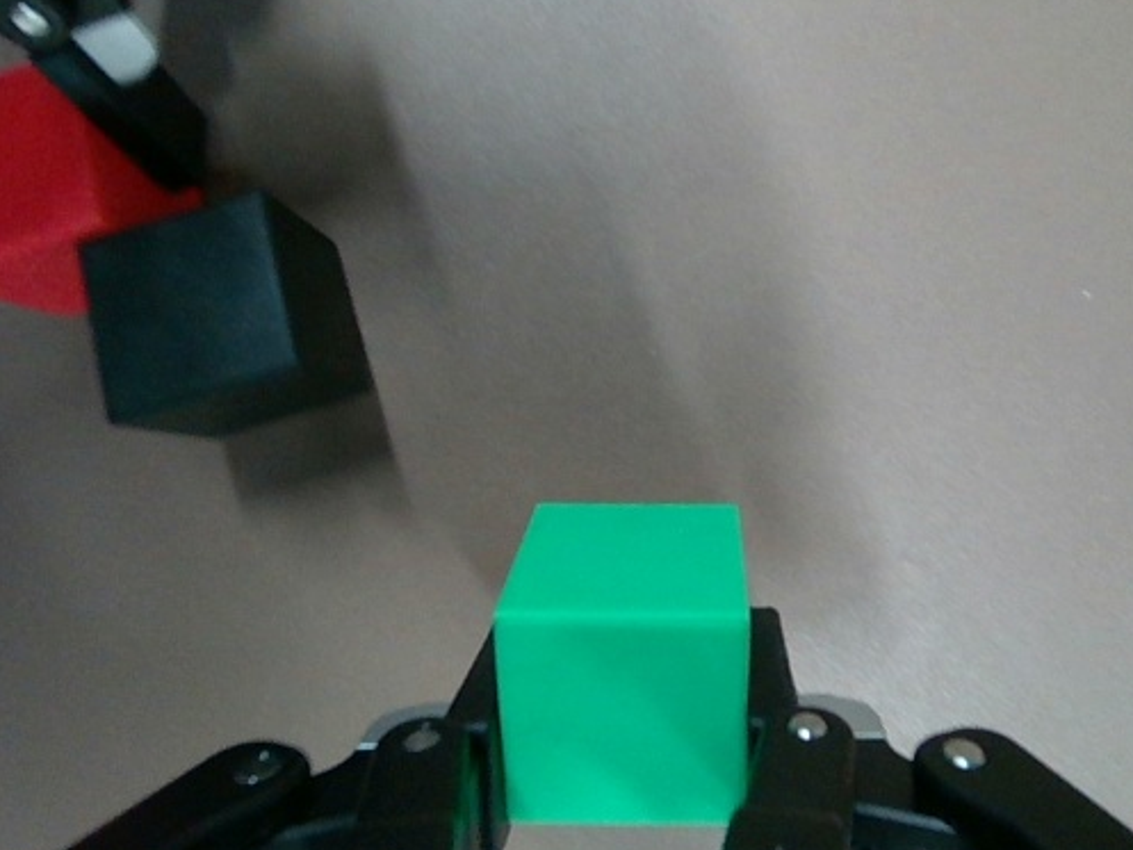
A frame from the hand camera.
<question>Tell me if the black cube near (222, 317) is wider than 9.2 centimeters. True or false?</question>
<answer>False</answer>
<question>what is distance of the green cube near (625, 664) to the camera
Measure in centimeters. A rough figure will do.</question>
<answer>~11 centimeters</answer>
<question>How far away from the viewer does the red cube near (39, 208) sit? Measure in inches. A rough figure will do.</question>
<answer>~6 inches</answer>
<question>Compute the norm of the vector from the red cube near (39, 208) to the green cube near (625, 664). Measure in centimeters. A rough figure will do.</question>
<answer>~13 centimeters</answer>
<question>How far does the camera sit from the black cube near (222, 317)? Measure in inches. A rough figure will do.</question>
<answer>~6 inches</answer>
